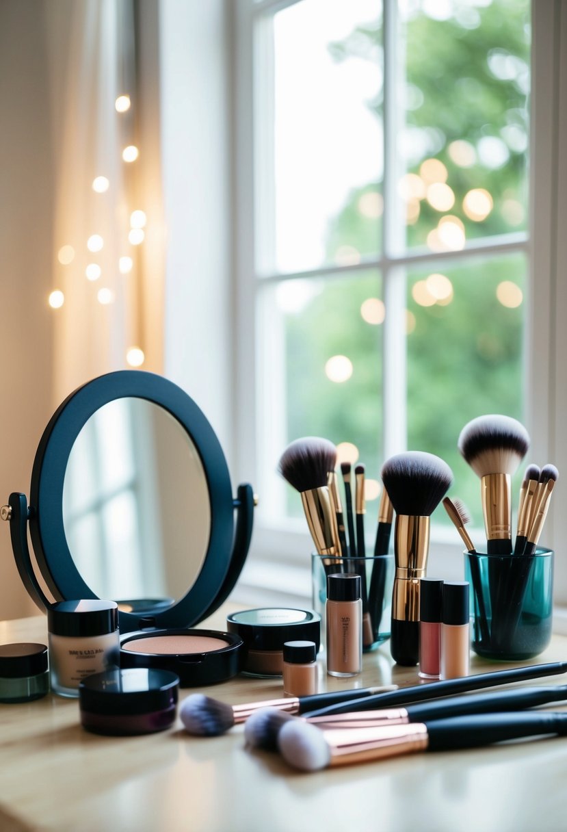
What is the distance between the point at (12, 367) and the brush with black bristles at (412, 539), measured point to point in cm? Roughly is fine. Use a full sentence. The distance from the point at (12, 367) to the brush with black bristles at (412, 539) is 52 cm.
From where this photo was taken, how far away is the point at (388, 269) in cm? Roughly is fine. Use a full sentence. The distance between the lens and the point at (388, 269) is 114 cm.
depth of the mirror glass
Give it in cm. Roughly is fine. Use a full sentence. The depth at the mirror glass is 100 cm.
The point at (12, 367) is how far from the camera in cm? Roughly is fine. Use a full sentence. The depth of the point at (12, 367) is 124 cm.
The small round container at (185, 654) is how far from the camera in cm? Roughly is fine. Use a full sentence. The z-distance from the camera to the small round container at (185, 654) is 83 cm.
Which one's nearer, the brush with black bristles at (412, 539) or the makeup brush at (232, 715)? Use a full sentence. The nearer to the camera, of the brush with black bristles at (412, 539) and the makeup brush at (232, 715), is the makeup brush.
